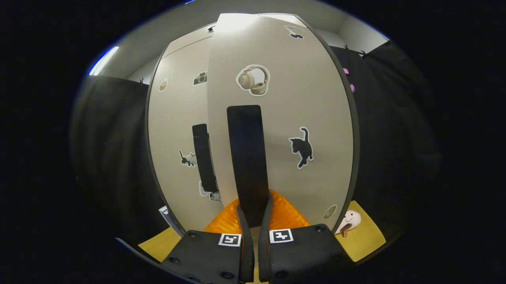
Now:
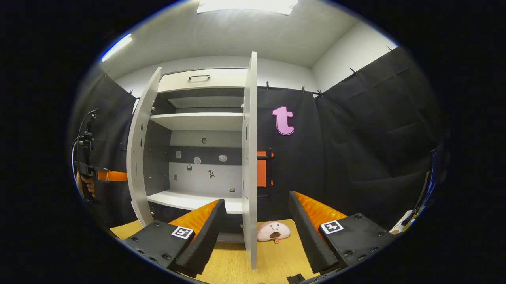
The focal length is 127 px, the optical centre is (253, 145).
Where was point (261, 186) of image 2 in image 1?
hidden
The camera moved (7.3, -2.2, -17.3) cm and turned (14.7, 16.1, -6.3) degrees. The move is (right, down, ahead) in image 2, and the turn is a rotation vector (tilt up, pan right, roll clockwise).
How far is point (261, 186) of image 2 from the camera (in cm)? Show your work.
Match in image 1: hidden, so can't triangulate
Depth by eye ≈ 92.1 cm
